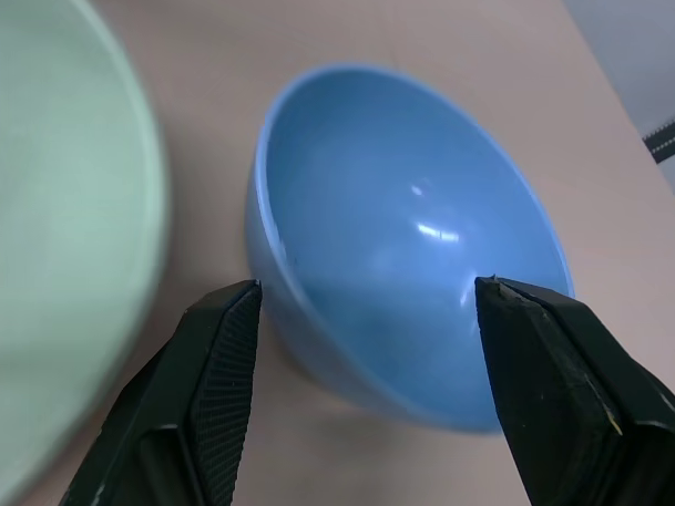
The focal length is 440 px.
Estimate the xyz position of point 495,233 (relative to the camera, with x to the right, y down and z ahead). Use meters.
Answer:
(0.074, -0.009, 0.206)

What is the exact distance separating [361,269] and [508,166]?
8.3 cm

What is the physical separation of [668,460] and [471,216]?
6.29 inches

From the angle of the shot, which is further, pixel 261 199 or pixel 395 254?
pixel 395 254

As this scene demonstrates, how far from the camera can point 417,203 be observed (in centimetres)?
20.9

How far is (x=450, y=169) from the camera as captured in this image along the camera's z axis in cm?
20.7

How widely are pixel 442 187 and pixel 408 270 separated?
0.143 ft

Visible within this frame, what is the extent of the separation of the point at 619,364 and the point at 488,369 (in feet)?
0.115

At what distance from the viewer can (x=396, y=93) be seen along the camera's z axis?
7.12 inches

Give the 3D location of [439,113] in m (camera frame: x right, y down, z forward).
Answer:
(0.045, -0.062, 0.193)

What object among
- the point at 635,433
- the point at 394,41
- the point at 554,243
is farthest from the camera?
the point at 394,41

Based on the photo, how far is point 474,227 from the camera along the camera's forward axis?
0.209m

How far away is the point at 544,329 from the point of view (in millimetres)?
73

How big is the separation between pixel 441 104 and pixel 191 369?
0.165 m

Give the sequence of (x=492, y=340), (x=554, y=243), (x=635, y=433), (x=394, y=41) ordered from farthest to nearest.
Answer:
1. (x=394, y=41)
2. (x=554, y=243)
3. (x=492, y=340)
4. (x=635, y=433)

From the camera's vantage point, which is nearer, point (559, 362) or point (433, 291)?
point (559, 362)

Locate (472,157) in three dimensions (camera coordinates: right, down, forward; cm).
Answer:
(6.3, -4.4, 20.3)

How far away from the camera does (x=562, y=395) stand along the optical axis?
65 mm

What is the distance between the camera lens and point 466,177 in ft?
0.680

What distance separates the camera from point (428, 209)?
210 mm

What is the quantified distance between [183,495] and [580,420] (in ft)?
0.186

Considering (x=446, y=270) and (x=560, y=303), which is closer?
(x=560, y=303)

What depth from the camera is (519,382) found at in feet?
0.254
